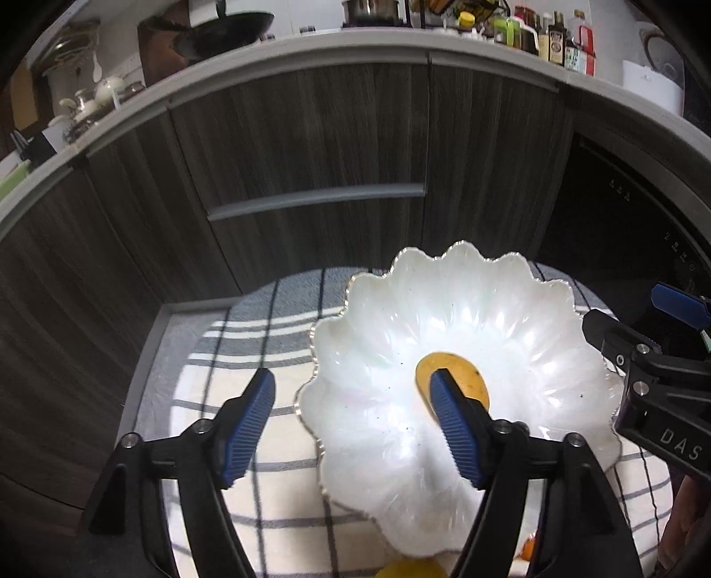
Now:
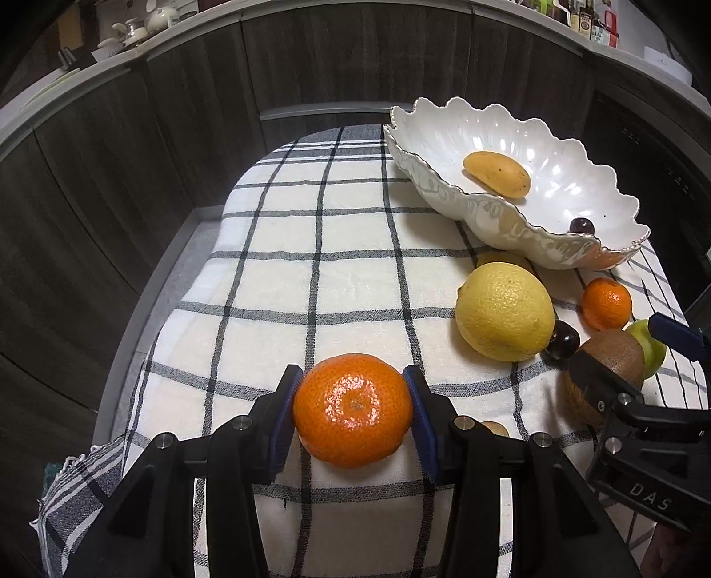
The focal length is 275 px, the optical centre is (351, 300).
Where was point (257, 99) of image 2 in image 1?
[200, 197]
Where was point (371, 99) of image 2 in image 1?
[321, 185]
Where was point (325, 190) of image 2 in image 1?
hidden
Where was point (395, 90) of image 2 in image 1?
[346, 171]
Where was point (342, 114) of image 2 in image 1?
[293, 208]
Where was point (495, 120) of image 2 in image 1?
[456, 269]
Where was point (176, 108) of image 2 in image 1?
[124, 206]
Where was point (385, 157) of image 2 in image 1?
hidden
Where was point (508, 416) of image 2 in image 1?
out of view
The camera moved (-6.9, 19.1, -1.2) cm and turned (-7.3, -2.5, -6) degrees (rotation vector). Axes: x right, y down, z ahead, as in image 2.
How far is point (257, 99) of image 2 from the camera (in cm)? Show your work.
Same point in image 1: (200, 197)
Lens distortion: too large to triangulate
Depth ≈ 61.5 cm
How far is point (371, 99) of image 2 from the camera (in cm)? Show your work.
Same point in image 1: (321, 185)
Lens distortion: too large to triangulate
Depth ≈ 61.8 cm
